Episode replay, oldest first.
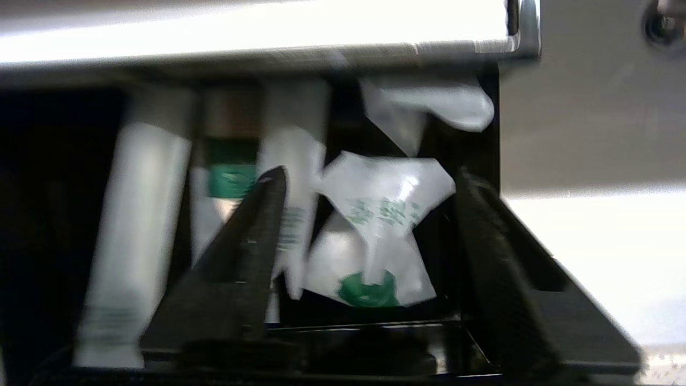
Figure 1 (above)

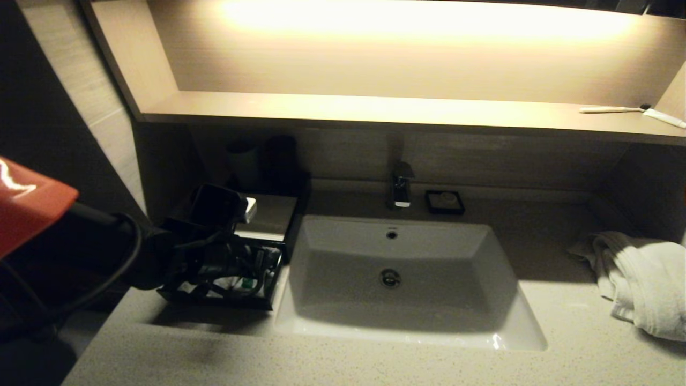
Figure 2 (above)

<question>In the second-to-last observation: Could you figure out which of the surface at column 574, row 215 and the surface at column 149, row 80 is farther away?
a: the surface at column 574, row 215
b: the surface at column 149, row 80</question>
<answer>a: the surface at column 574, row 215</answer>
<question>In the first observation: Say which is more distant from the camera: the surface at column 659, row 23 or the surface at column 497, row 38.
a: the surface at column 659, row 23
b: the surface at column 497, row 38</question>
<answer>a: the surface at column 659, row 23</answer>
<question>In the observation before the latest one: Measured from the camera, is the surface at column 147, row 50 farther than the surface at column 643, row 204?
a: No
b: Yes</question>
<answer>a: No</answer>
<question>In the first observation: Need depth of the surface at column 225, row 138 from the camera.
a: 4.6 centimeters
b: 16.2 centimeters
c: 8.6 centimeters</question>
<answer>b: 16.2 centimeters</answer>
